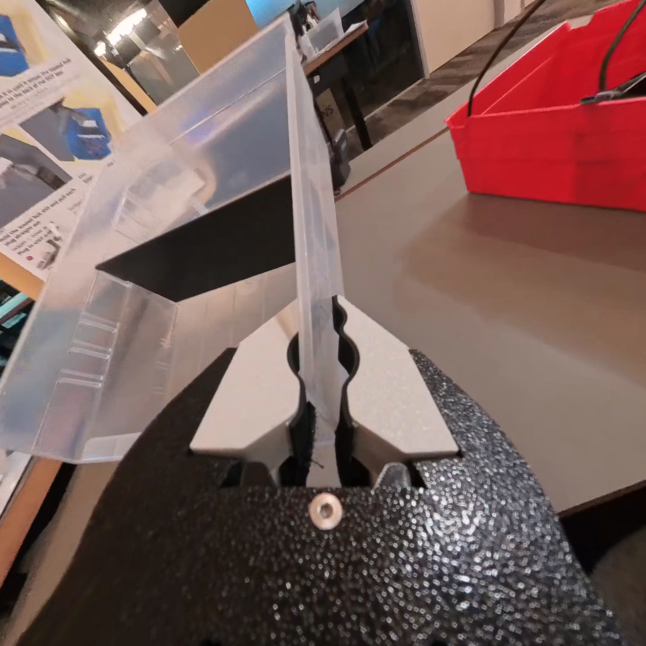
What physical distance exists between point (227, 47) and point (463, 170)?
158.2cm

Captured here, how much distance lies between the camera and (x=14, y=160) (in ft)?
1.191

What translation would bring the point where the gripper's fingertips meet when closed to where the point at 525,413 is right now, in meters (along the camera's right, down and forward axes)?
(0.148, 0.081, 0.047)

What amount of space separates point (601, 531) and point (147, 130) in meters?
0.486

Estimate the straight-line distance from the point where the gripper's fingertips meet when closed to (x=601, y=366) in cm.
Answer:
21.0

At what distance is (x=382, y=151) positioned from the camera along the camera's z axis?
2.099ft

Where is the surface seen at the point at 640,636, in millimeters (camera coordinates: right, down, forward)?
(199, 197, 170)

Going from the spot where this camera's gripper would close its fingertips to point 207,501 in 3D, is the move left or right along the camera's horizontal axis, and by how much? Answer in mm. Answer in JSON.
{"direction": "left", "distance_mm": 22}

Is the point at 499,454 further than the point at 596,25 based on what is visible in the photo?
No

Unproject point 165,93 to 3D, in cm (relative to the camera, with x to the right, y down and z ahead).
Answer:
(-174.2, -254.7, 300.1)

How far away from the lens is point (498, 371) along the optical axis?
0.738 feet

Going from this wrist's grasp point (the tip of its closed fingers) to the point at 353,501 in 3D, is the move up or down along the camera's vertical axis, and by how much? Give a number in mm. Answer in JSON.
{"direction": "down", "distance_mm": 49}

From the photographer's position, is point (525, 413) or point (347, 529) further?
point (525, 413)

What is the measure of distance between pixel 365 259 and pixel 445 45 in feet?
14.622

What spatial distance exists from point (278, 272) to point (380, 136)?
3.304 metres

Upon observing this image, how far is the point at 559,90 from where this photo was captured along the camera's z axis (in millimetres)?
361

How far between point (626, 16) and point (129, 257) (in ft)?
1.813

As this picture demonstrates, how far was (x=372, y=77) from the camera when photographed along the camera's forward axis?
10.732ft

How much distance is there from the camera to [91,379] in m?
0.199

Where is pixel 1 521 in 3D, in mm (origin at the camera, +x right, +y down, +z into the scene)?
(-402, 248, 338)

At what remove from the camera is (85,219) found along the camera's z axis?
0.740 feet

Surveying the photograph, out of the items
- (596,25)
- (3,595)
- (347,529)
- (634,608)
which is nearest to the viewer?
(347,529)

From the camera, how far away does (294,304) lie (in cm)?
11.8

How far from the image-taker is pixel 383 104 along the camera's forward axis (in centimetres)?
345.5

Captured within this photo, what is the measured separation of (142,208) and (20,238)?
24.4cm

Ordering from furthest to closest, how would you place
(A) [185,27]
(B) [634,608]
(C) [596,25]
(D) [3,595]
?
(A) [185,27] > (D) [3,595] > (C) [596,25] > (B) [634,608]
